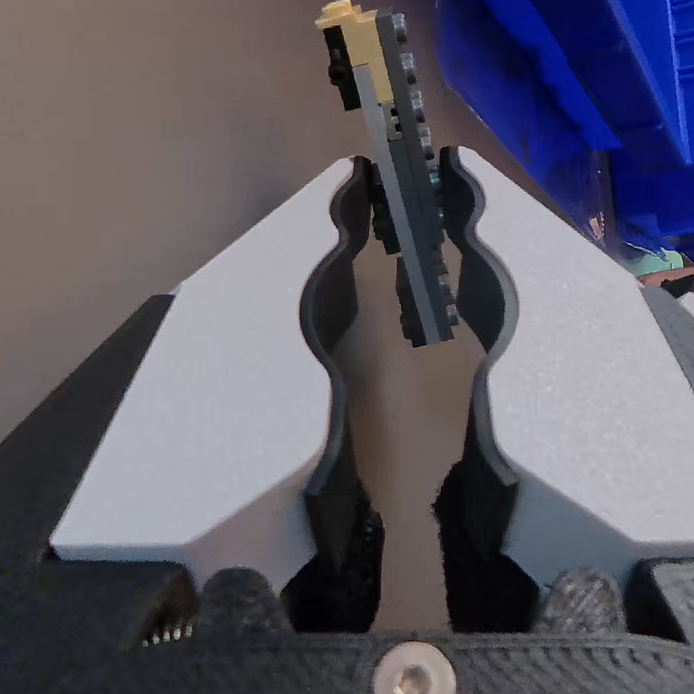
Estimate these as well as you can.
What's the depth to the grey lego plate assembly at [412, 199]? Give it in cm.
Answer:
Roughly 13.3 centimetres from the viewpoint.
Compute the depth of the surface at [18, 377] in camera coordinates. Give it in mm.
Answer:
Roughly 101 millimetres from the viewpoint.
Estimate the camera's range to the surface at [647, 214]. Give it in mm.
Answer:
Roughly 410 millimetres.
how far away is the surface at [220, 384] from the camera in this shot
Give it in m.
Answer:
Looks like 0.085 metres.
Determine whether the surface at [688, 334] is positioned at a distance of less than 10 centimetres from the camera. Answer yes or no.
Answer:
yes
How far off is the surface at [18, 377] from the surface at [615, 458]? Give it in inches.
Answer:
~3.1 inches
